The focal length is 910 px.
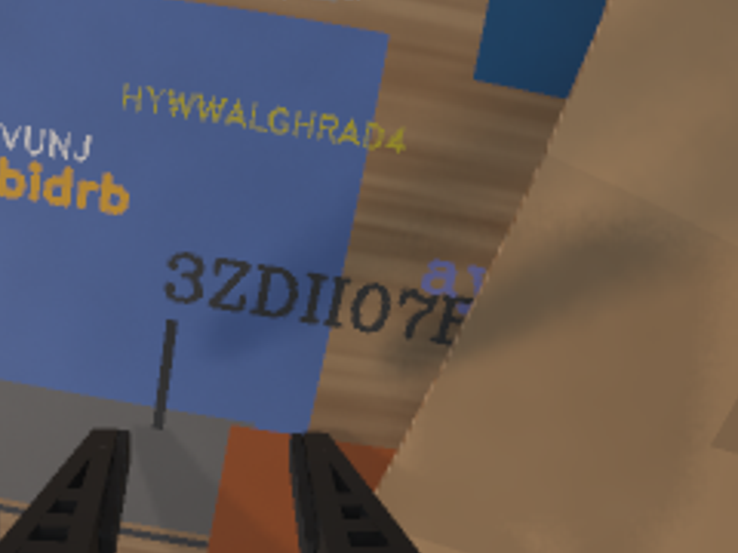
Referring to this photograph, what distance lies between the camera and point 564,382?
0.14 metres

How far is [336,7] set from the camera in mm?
114

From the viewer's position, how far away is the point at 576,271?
0.13 meters

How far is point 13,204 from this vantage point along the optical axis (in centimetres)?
12.0
